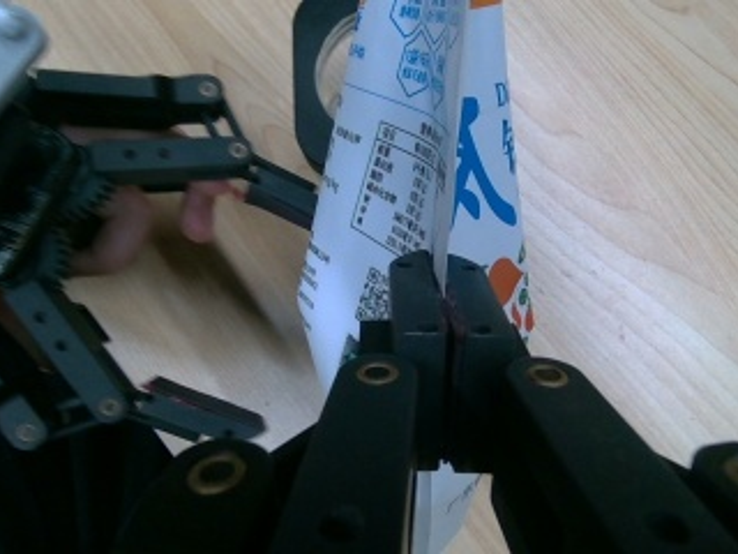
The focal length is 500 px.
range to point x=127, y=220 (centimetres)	19.1
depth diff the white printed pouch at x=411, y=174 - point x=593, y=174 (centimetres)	-13.6
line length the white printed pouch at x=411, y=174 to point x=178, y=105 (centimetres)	9.2
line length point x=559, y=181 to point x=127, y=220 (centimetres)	20.5
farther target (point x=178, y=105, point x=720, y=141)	point x=720, y=141
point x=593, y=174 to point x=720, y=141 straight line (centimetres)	7.2
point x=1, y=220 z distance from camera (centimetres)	14.7
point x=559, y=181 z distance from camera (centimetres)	26.0
